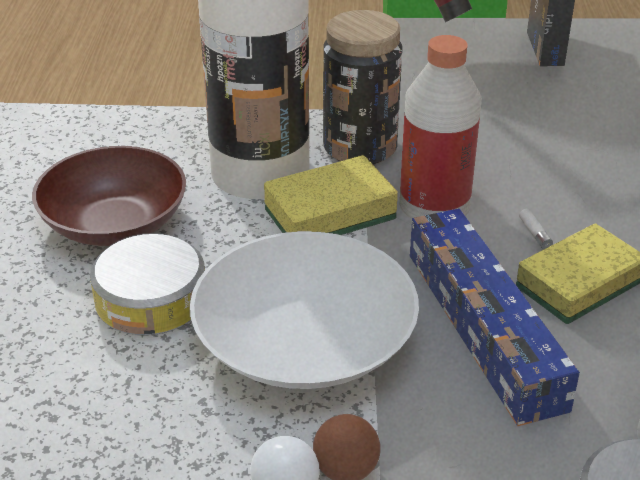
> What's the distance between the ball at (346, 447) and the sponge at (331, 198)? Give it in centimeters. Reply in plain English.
Going straight from the ball at (346, 447) to the sponge at (331, 198) covers 27.2 cm.
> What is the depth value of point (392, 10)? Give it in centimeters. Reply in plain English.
Point (392, 10) appears at a camera distance of 206.6 cm.
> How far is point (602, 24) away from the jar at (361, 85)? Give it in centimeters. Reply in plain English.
In the real scene, point (602, 24) and the jar at (361, 85) are separated by 40.7 cm, point to point.
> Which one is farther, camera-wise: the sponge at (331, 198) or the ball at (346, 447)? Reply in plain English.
Between the sponge at (331, 198) and the ball at (346, 447), the greater distance from the camera belongs to the sponge.
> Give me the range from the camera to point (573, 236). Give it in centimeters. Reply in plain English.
Point (573, 236) sits 84.2 cm from the camera.
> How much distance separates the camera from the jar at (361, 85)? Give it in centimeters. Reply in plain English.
Measured from the camera, the jar at (361, 85) is 90.7 cm away.
